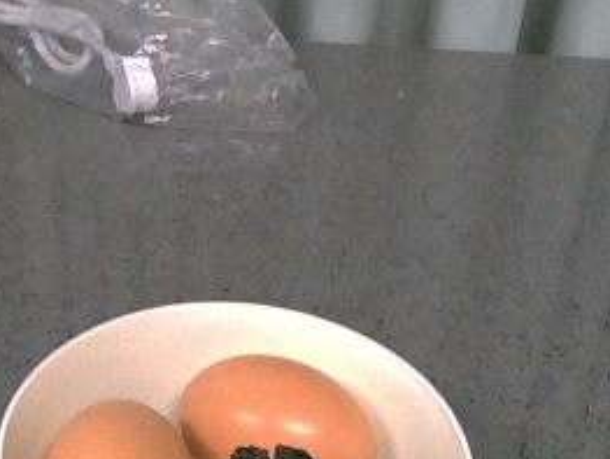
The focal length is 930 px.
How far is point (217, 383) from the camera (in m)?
0.262
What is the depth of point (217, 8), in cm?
52.9
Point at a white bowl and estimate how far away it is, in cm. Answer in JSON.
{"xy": [143, 355], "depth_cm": 27.6}
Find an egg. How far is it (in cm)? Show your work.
Pixel: (268, 401)
Opposite edges: (179, 406), (375, 434)
Span in the image = sqrt((375 - 179)^2 + (434 - 406)^2) = 198 px
Actual span: about 5.5 cm
Depth = focal length * actual span / span in the image = 930 * 5.5 / 198 = 25.8 cm
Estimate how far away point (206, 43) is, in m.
0.500
